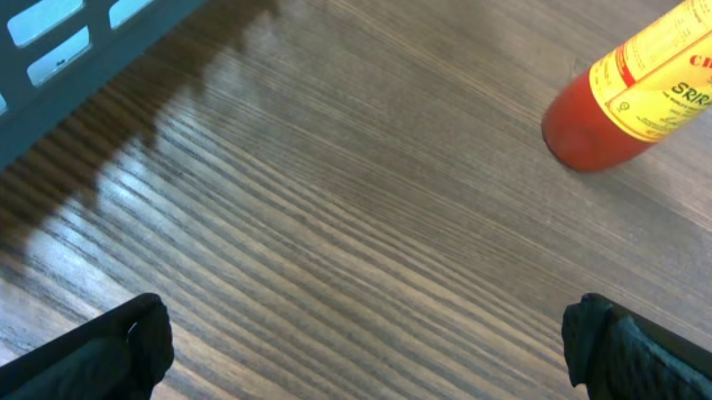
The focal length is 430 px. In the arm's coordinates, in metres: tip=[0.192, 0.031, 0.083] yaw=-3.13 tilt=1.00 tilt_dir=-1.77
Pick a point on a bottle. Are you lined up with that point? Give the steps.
Bottle: pixel (668, 54)
Where the gripper would land if it went straight down: (296, 354)
Error right in the image ≈ 0.157 m
Error up in the image ≈ 0.135 m
Image right, in the arm's axes = (cos(yaw), sin(yaw)) = (cos(-3.13), sin(-3.13)) = (-1.000, -0.012)
Image up, in the arm's axes = (-sin(yaw), cos(yaw)) = (0.012, -1.000)
Move = error right × image right + error up × image up = 0.157 × (-1.000, -0.012) + 0.135 × (0.012, -1.000) = (-0.155, -0.137) m
Target = tip + move = (0.192, 0.031) + (-0.155, -0.137) = (0.037, -0.106) m
Distance to move = √((-0.155)² + (-0.137)²) = 0.207 m
Lined up (within 0.02 m)? 0.207 ≥ 0.02, so no
